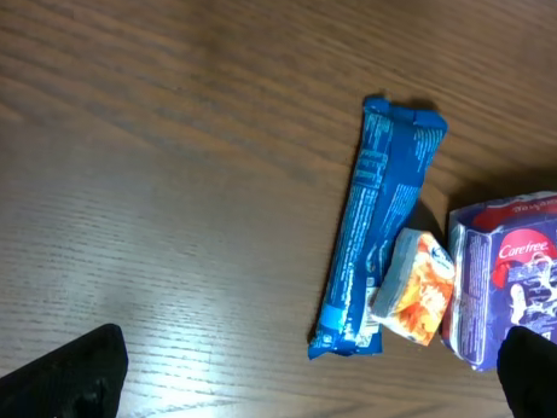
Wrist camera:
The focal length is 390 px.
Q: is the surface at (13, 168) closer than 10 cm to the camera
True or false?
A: False
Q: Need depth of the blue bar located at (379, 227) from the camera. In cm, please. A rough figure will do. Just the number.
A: 27
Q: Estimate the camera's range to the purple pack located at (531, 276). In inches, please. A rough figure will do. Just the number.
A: 11
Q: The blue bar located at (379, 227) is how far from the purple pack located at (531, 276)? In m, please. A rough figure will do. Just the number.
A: 0.12
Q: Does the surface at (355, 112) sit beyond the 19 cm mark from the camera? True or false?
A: True
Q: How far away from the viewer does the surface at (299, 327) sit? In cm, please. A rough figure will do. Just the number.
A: 31
